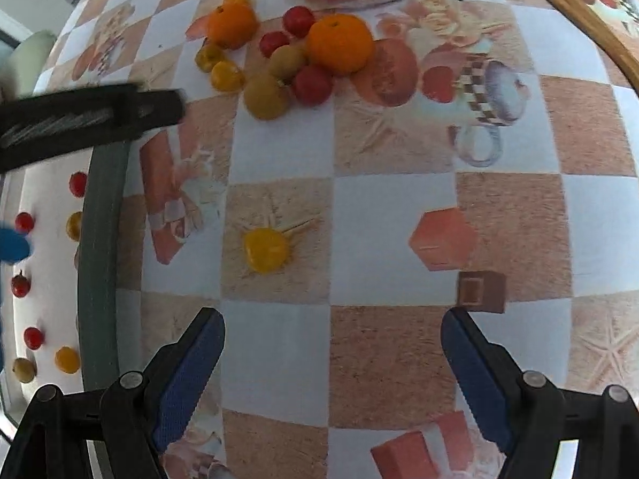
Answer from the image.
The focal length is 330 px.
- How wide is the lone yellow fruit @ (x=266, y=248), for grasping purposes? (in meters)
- 0.023 m
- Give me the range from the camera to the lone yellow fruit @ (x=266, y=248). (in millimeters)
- 159 mm
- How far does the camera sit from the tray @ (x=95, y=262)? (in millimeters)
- 179 mm
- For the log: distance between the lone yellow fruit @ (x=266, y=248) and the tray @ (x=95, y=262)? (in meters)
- 0.128 m
